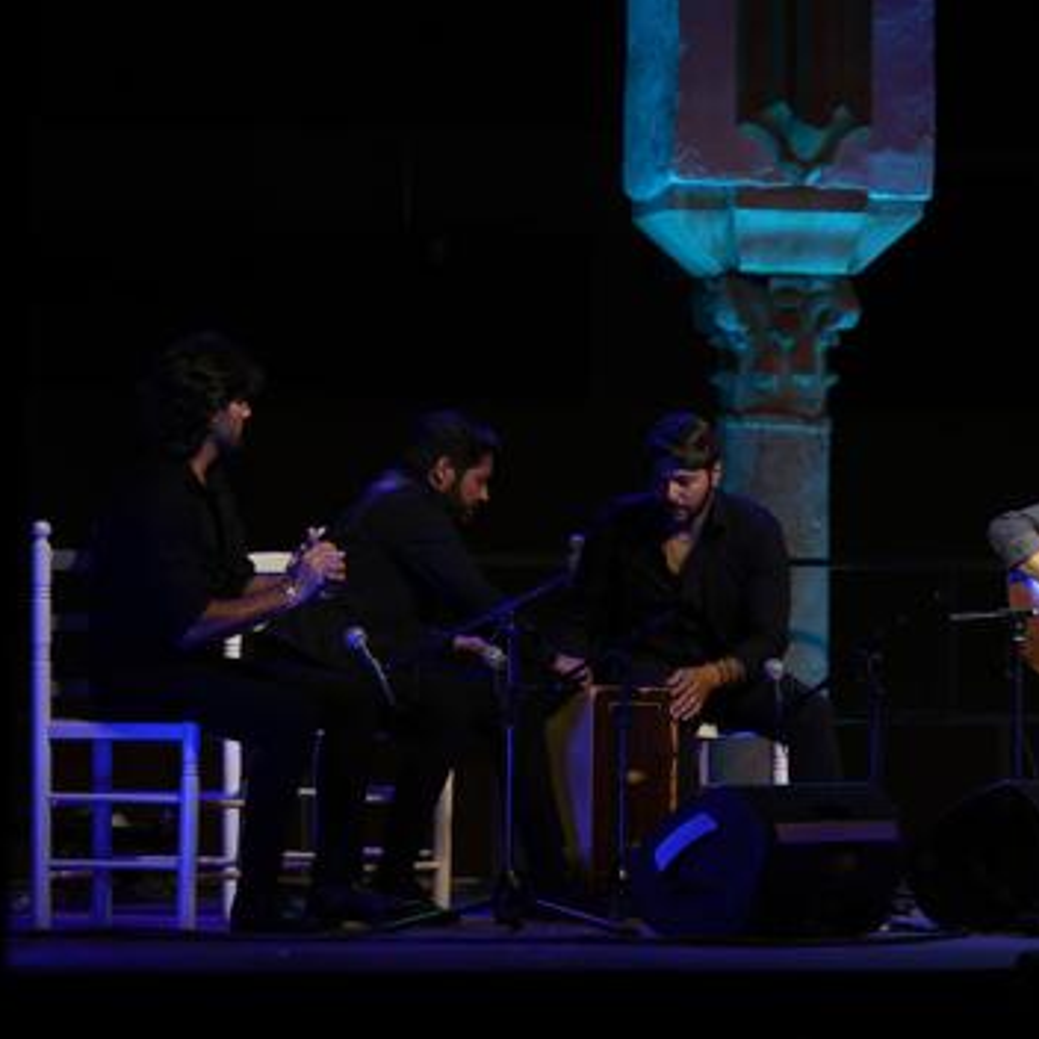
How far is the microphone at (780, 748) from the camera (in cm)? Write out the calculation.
Opposite edges: (775, 658), (781, 784)
Actual span parallel to the image plane ≈ 27.4 cm
Span in pixels = √((781 - 775)² + (784 - 658)²) = 126 px
Focal length ≈ 7470 px
Depth = focal length × actual span / span in pixels = 7470 × 27.4 / 126 = 1624.4 cm
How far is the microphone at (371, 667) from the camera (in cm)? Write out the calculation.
Opposite edges: (348, 626), (394, 707)
Actual span parallel to the image plane ≈ 19.2 cm
Span in pixels = √((394 - 348)² + (707 - 626)²) = 93 px
Depth = focal length × actual span / span in pixels = 7470 × 19.2 / 93 = 1542.2 cm
